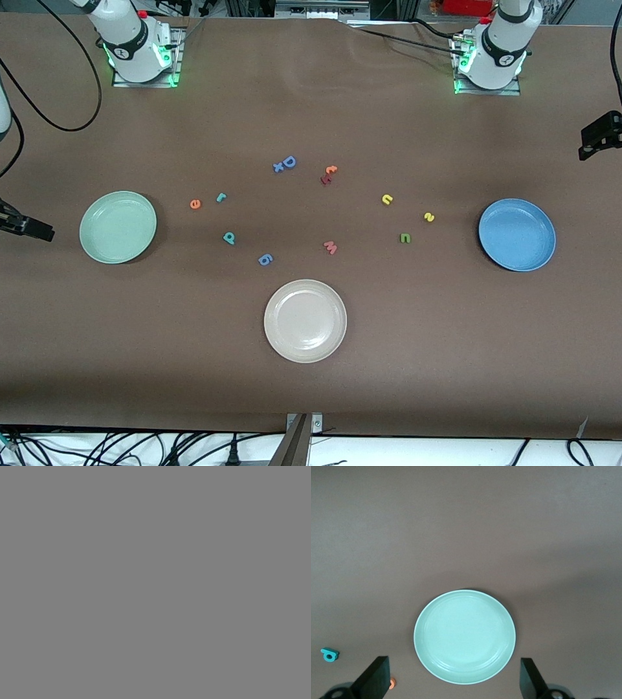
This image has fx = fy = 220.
Question: The green plate near (465,637) — depth? (in mm) Leave out the unit.
Answer: 457

Question: what's the real distance the green plate near (465,637) to point (449,519)
(in mm) Leave out the unit.
Answer: 234

Question: In the actual world, point (597,569) is how far from point (511,535)? (in mm) Leave out the unit.
Answer: 185

Question: What's the z-distance of point (511,535) from the camera? (in mm) Leave out the unit.
Answer: 419

Question: For this image, determine the depth of point (597,569). (in mm) Leave out the unit.
Answer: 429

Question: From where this photo was taken, how far away is point (449,519)? (in mm) Leave out the unit.
Answer: 415

Question: Which is nearest the camera out of point (486,499) and point (325,681)?
Answer: point (486,499)

